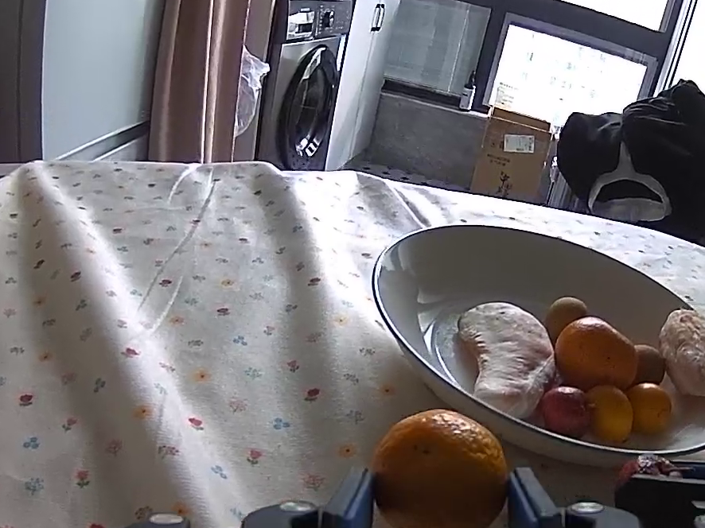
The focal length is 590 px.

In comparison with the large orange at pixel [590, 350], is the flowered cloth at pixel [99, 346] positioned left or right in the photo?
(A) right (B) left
(B) left

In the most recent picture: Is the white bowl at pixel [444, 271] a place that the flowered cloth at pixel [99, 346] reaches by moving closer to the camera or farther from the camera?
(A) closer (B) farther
(B) farther

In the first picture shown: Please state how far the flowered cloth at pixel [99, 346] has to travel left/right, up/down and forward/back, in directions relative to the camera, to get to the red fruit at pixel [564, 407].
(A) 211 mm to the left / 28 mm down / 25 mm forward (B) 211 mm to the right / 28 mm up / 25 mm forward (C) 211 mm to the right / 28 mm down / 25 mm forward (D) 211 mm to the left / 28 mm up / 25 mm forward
(C) 211 mm to the right / 28 mm down / 25 mm forward

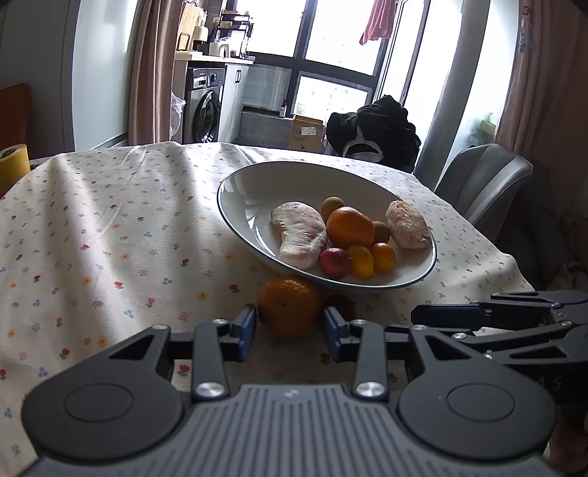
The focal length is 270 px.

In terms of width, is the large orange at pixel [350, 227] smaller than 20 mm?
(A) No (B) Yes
(A) No

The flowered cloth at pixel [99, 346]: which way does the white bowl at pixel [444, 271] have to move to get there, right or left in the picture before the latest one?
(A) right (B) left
(B) left

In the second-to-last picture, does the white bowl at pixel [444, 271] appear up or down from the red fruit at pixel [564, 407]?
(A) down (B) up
(B) up

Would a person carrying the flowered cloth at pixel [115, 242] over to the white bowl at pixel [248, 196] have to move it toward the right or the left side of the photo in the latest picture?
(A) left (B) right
(B) right

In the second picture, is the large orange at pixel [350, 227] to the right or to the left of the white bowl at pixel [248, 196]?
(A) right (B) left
(A) right

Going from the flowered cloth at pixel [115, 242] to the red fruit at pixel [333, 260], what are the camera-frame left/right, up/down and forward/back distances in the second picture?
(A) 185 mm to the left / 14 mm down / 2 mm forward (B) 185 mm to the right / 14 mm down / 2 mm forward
(B) 185 mm to the right / 14 mm down / 2 mm forward

